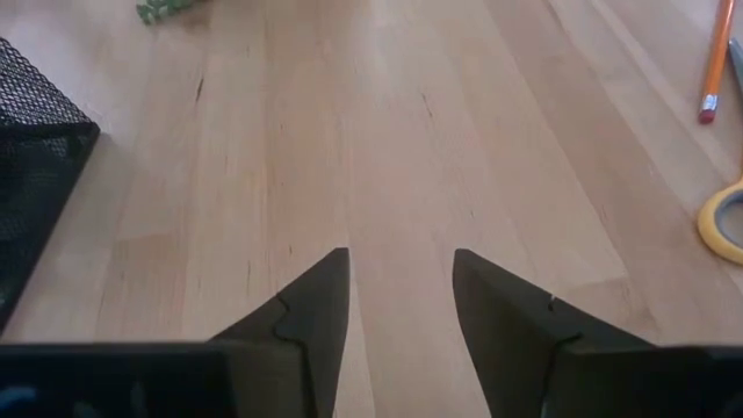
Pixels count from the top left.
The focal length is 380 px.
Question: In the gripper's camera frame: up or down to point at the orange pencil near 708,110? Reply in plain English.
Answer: In the gripper's camera frame, the direction toward the orange pencil near 708,110 is up.

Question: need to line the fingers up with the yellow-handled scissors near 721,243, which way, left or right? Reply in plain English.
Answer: Measured against the claw, the yellow-handled scissors near 721,243 lie right.

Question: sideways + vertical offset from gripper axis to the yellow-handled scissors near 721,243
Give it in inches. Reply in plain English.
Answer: The alignment correction needed for the yellow-handled scissors near 721,243 in the gripper's own frame is 6.6 in to the right and 1.1 in down.

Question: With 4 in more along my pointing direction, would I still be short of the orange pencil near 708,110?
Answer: Yes.

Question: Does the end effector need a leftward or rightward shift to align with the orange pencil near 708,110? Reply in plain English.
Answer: With respect to the fingers, the orange pencil near 708,110 is located on the right.

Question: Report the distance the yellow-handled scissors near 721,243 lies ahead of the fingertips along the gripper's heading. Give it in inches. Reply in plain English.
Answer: The forward distance from the fingertips along the approach axis to the yellow-handled scissors near 721,243 is 3.0 in.

